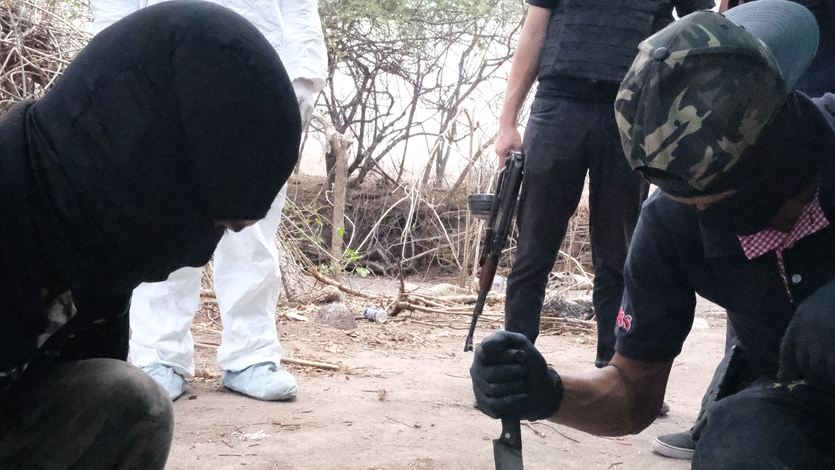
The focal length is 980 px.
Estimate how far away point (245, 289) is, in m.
2.478
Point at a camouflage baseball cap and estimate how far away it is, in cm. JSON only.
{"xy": [711, 92], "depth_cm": 113.4}
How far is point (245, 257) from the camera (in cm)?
248.1
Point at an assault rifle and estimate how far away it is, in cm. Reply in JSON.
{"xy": [496, 233], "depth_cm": 258.3}
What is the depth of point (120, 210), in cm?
86.7
